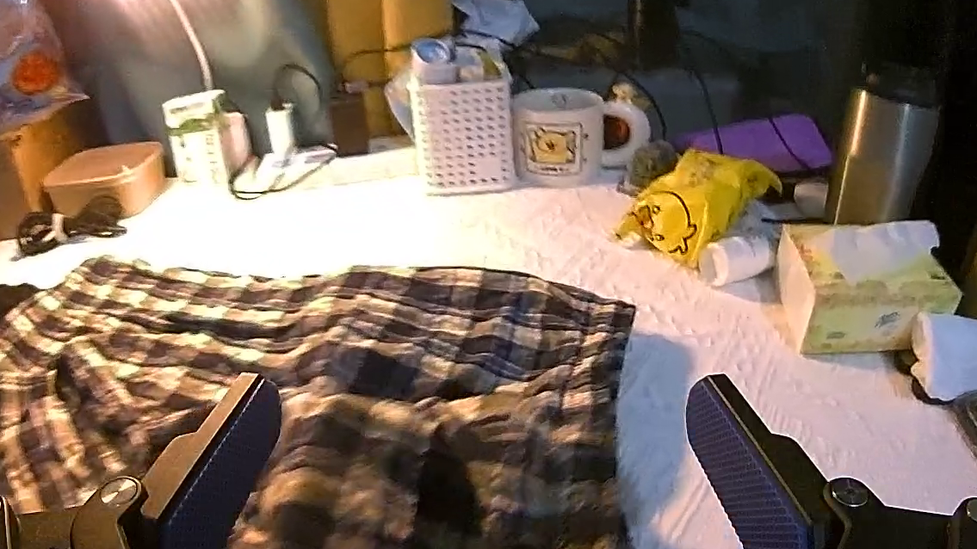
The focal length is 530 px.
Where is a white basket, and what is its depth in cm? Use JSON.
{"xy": [462, 124], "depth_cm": 45.1}
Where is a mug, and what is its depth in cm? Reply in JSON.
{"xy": [558, 124], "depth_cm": 46.4}
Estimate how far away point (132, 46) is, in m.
0.485
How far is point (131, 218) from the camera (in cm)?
50.4
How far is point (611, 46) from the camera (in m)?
0.552
